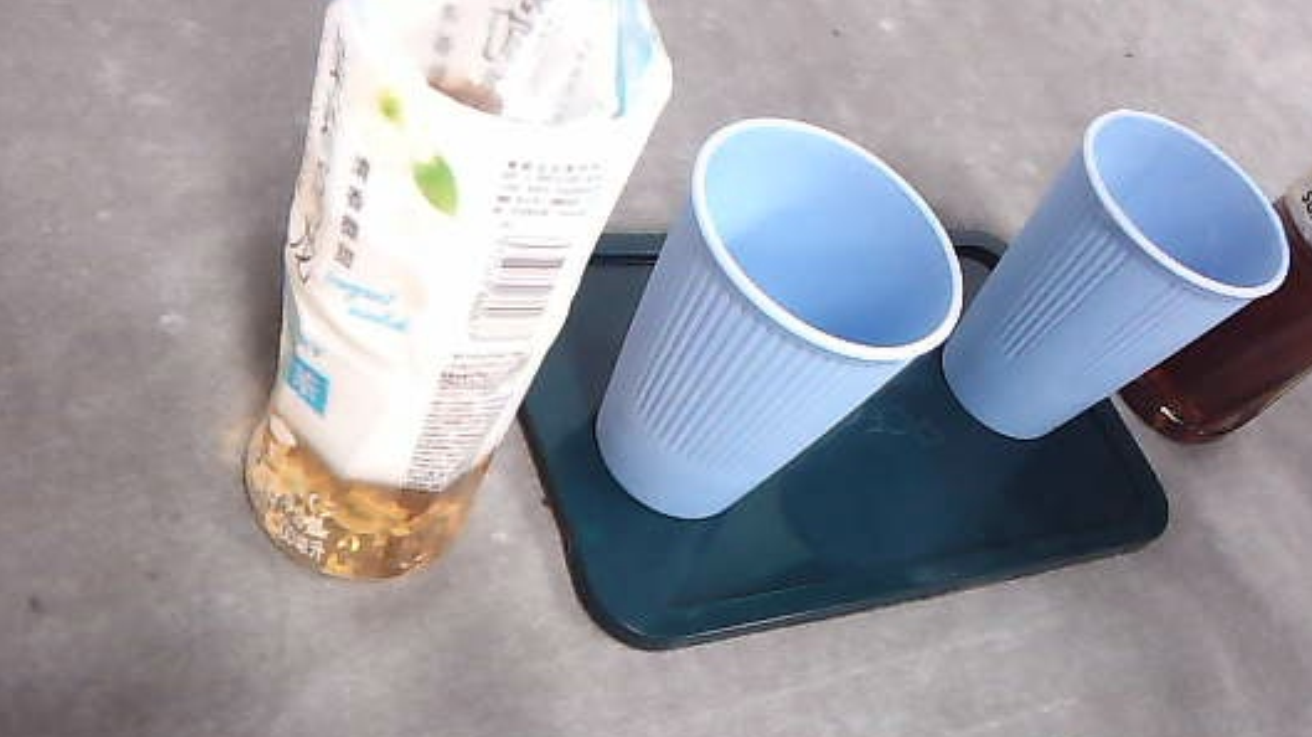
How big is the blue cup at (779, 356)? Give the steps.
Physical size ~ 12.5 cm
Edges: (717, 513), (862, 149)
Size in the image = sqrt((862 - 717)**2 + (513 - 149)**2) = 392 px
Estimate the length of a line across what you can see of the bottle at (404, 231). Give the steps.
Physical size ~ 6.7 cm
Edges: (290, 211), (583, 264)
Size in the image = sqrt((583 - 290)**2 + (264 - 211)**2) = 298 px
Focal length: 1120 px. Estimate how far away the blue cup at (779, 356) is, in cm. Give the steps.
Depth = focal length * physical size / size in the image = 1120 * 12.5 / 392 = 35.7 cm
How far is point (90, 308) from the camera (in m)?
0.344
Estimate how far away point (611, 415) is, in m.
0.375
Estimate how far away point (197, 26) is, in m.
0.414
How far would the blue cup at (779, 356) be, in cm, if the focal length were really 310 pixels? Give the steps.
Depth = focal length * physical size / size in the image = 310 * 12.5 / 392 = 9.9 cm
